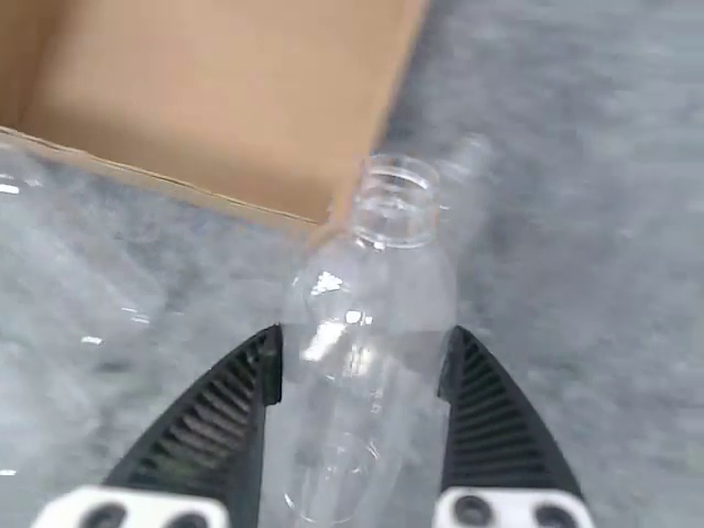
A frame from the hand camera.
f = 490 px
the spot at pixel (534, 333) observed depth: 21.7cm
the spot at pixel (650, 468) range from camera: 21.5cm
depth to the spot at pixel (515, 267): 21.8cm
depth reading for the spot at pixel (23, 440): 20.5cm
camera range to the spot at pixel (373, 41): 22.5cm
